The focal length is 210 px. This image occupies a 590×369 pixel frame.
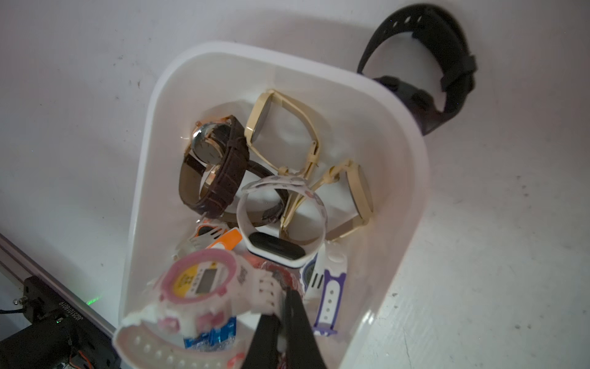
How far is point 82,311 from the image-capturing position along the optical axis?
0.276 metres

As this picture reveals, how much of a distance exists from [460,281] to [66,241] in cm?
45.3

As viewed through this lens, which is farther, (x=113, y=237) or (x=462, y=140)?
(x=113, y=237)

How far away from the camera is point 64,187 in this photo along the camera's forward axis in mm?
260

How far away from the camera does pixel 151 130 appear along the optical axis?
0.147 metres

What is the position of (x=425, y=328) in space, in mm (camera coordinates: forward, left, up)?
(166, -102, -105)

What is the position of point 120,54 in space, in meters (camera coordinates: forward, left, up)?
(0.212, 0.187, 0.129)

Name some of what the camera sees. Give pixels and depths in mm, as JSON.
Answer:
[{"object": "black watch", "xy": [447, 63], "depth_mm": 136}]

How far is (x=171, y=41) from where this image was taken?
19.5cm

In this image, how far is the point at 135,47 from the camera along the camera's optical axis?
20.6cm

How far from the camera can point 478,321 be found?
15.6 centimetres

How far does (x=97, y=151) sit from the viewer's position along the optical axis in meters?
0.237

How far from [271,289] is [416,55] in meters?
0.166

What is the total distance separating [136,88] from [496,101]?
1.017 ft

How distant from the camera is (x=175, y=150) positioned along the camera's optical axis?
17.4cm

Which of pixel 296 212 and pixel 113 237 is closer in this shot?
pixel 296 212

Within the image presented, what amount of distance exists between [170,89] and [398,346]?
0.843ft

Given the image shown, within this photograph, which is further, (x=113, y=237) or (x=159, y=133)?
(x=113, y=237)
